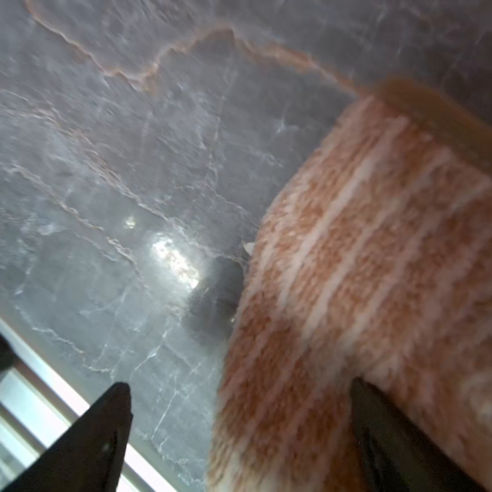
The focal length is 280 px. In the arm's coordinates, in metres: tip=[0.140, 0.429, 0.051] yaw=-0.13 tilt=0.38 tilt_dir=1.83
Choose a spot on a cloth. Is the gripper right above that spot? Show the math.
Cloth: pixel (402, 277)
Where the gripper would land: (242, 383)
Offset right in the picture ~ 0.051 m
Offset up in the picture ~ 0.040 m
Picture right, in the arm's axes = (cos(yaw), sin(yaw)) = (cos(-0.13), sin(-0.13)) = (0.992, -0.130)
Picture up, in the arm's axes = (-sin(yaw), cos(yaw)) = (0.130, 0.992)
Move = offset right * picture right + offset up * picture up = 0.051 * (0.992, -0.130) + 0.040 * (0.130, 0.992) = (0.056, 0.033) m
Goal = tip + move = (0.140, 0.429) + (0.056, 0.033) = (0.196, 0.462) m
Length of the move = sqrt(0.056**2 + 0.033**2) = 0.065 m
Lined up (within 0.02 m)? 0.065 >= 0.02, so no
